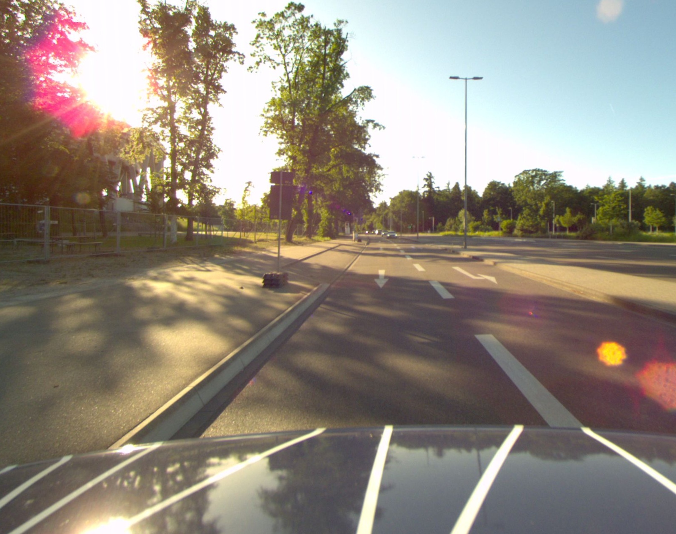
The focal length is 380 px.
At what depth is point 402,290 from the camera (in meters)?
10.6

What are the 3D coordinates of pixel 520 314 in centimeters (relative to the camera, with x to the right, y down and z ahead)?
(351, 90, 698)

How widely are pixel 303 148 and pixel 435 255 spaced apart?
2187 cm

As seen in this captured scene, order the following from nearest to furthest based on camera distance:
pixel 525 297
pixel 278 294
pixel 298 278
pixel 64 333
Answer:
pixel 64 333 < pixel 525 297 < pixel 278 294 < pixel 298 278

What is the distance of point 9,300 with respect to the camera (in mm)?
8925

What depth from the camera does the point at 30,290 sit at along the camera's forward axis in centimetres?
1031

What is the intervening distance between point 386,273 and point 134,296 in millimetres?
8332

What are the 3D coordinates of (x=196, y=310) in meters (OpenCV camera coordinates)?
(-2.61, 0.80, 7.93)

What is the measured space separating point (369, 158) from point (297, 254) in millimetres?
25075

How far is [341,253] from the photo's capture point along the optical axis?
26.6 m

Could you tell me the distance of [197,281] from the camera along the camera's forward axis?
12010 mm

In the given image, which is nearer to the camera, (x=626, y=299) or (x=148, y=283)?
(x=626, y=299)

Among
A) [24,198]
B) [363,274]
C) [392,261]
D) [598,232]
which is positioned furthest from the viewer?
[598,232]

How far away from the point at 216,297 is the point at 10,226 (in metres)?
24.1

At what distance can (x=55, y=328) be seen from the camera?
6.72 m

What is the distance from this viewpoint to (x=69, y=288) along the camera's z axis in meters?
10.6

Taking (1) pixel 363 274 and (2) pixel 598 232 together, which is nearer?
(1) pixel 363 274

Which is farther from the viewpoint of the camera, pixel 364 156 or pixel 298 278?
pixel 364 156

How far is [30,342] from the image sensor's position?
19.6 ft

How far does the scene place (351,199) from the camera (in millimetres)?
59721

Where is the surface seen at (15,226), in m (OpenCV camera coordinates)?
(-19.61, -2.70, 26.77)

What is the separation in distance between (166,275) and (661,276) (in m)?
15.8

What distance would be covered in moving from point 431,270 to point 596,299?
787 centimetres
